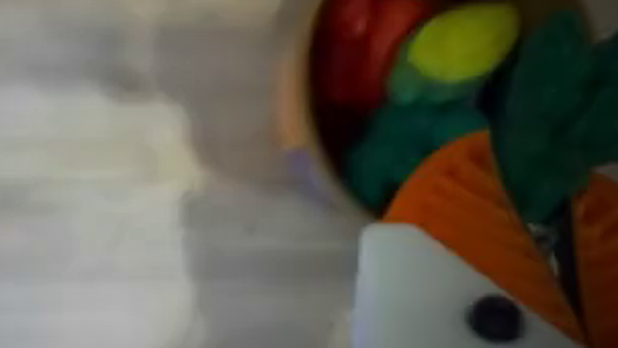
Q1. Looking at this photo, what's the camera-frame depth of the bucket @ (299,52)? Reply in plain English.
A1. 11.8 in or so.

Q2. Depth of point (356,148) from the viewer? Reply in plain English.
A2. Point (356,148) sits about 13.2 in away.

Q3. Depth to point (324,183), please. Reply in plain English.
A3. 12.6 in.

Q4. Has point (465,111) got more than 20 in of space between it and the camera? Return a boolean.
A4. False

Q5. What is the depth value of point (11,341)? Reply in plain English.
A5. Looks like 14.0 in.

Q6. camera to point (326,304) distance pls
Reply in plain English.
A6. Somewhere near 15.5 in.

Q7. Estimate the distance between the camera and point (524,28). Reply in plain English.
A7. It's about 13.6 in away.

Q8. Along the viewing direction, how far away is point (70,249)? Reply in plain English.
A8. Roughly 14.3 in.

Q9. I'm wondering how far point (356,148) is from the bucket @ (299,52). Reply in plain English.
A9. Roughly 2.3 in.

